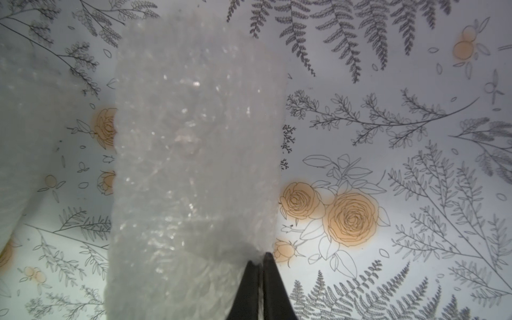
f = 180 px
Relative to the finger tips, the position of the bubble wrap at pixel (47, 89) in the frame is higher.
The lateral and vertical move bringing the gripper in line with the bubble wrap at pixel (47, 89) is 158 millimetres left and 73 millimetres up.
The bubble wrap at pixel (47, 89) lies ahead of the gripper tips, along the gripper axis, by 77 millimetres.
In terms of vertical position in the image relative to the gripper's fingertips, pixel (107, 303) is further down.
